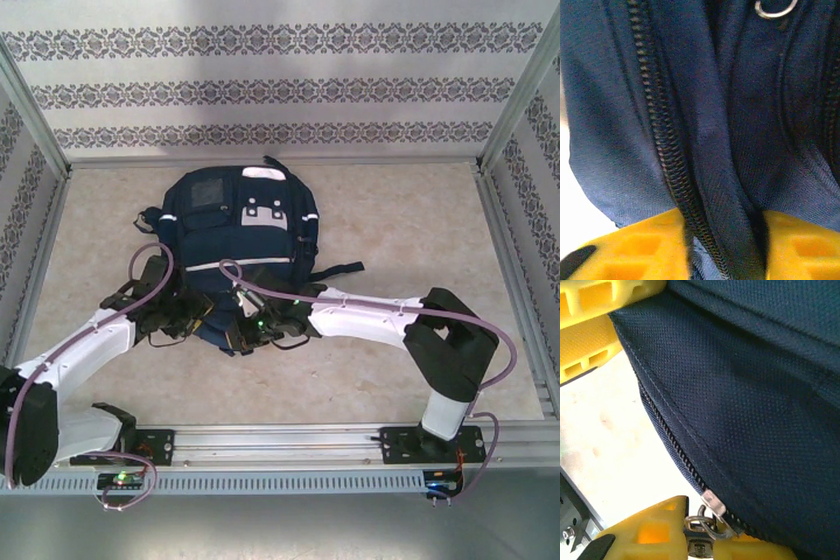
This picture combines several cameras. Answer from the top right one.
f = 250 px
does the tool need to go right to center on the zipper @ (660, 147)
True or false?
false

